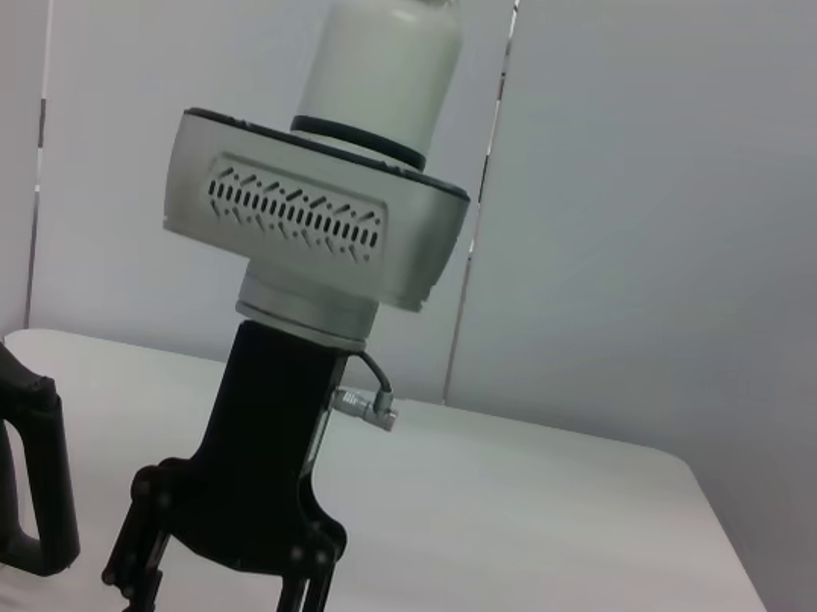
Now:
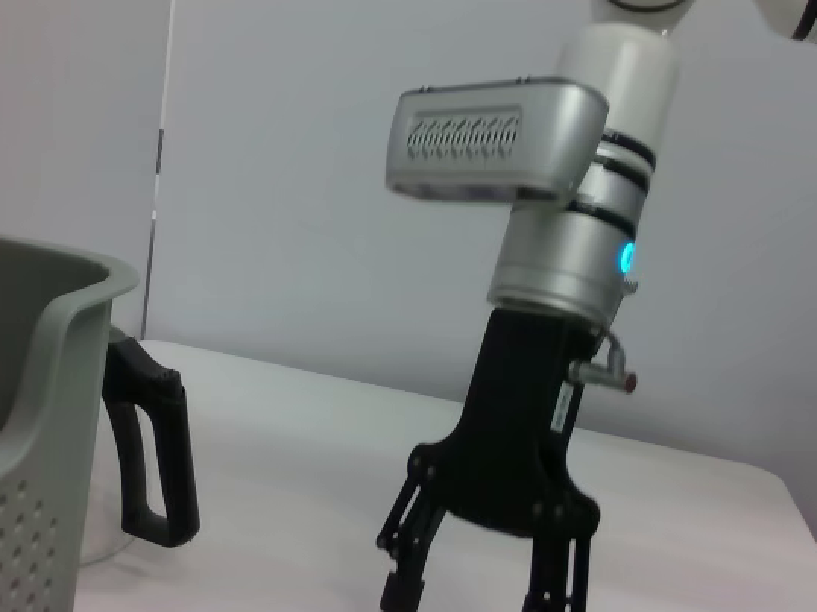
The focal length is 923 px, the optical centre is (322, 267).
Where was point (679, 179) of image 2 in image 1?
[588, 160]
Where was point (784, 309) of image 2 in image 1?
[689, 292]
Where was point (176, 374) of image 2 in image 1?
[50, 382]
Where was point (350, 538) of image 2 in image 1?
hidden
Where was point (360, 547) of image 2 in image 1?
hidden
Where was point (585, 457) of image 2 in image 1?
[493, 447]
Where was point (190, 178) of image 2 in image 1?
[76, 152]
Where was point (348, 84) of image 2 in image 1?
[248, 54]
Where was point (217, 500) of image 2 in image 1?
[103, 512]
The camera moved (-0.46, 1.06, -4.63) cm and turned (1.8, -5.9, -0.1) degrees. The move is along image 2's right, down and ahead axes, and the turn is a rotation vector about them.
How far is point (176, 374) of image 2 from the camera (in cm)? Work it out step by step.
Same point in image 1: (50, 382)
Lens distortion: small
Corrected for the turn = (50, 382) rotated by (-1.8, 5.9, 0.1) degrees = (149, 408)
Shift in y = 408 - 374 = 34 px
Pixels from centre = 408 - 267 = 141 px
Depth = (focal length × move down - pixels from centre × move ahead) / shift = (923 × 1.06 - 141 × (-4.63)) / 34 = (978.38 - (-652.83)) / 34 = 1631.21 / 34 = 48.0 cm
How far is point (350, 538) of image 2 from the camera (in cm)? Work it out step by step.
Same point in image 1: hidden, so can't triangulate
Depth by eye ≈ 56.2 cm
